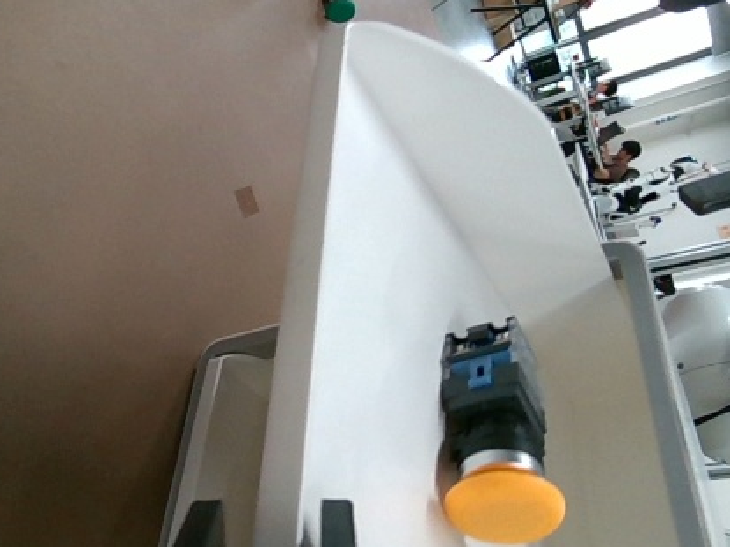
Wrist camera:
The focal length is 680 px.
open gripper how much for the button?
Somewhere near 1.5 inches.

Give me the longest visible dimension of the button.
Best guess, 3.3 inches.

